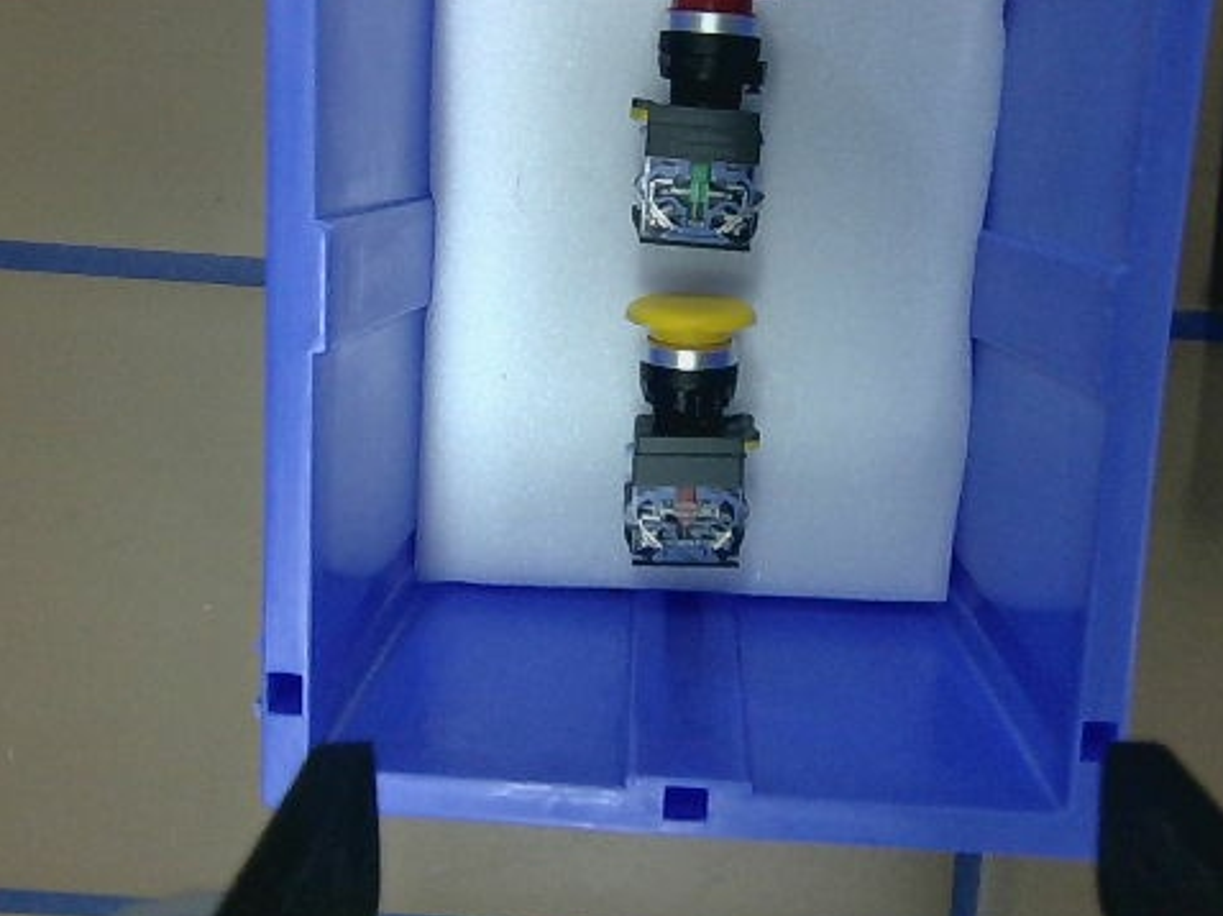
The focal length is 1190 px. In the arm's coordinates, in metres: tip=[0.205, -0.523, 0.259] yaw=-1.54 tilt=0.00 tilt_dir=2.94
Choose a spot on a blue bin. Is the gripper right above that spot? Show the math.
Blue bin: pixel (947, 725)
Where the gripper would land: (704, 459)
Gap right in the picture ≈ 0.064 m
Gap up in the picture ≈ -0.068 m
Picture right, in the arm's axes = (cos(yaw), sin(yaw)) = (cos(-1.54), sin(-1.54)) = (0.031, -1.000)
Picture up, in the arm's axes = (-sin(yaw), cos(yaw)) = (1.000, 0.031)
Move = gap right * picture right + gap up * picture up = 0.064 * (0.031, -1.000) + (-0.068) * (1.000, 0.031) = (-0.066, -0.066) m
Target = tip + move = (0.205, -0.523) + (-0.066, -0.066) = (0.139, -0.589) m
Distance to move = sqrt((-0.066)^2 + (-0.066)^2) = 0.093 m
Lined up (within 0.02 m)? 0.093 >= 0.02, so no
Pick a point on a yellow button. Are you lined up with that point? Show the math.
Yellow button: pixel (681, 321)
Where the gripper would land: (704, 459)
Gap right in the picture ≈ -0.005 m
Gap up in the picture ≈ 0.041 m
Picture right, in the arm's axes = (cos(yaw), sin(yaw)) = (cos(-1.54), sin(-1.54)) = (0.031, -1.000)
Picture up, in the arm's axes = (-sin(yaw), cos(yaw)) = (1.000, 0.031)
Move = gap right * picture right + gap up * picture up = -0.005 * (0.031, -1.000) + 0.041 * (1.000, 0.031) = (0.041, 0.006) m
Target = tip + move = (0.205, -0.523) + (0.041, 0.006) = (0.246, -0.517) m
Distance to move = sqrt(0.041^2 + 0.006^2) = 0.041 m
Lined up (within 0.02 m)? 0.041 >= 0.02, so no
